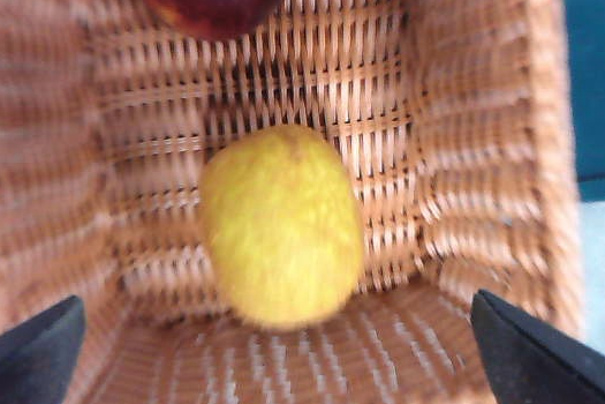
> If the image were mistakenly rotated a full 360 degrees, which side of centre would the brown wicker basket @ column 81, row 114 land on, right or left?
Left
> To slide the brown wicker basket @ column 81, row 114 to the nearest side edge of the photo, which way should it move, left or right?
Left
